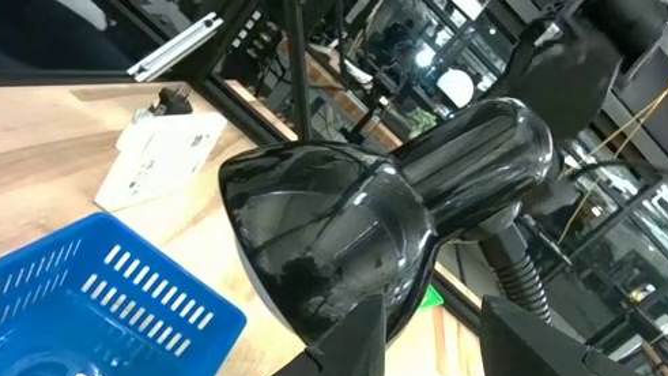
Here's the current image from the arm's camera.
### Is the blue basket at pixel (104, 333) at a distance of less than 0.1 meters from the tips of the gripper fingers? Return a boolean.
false

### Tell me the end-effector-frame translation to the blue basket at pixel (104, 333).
left by 0.197 meters, down by 0.095 meters and forward by 0.142 meters

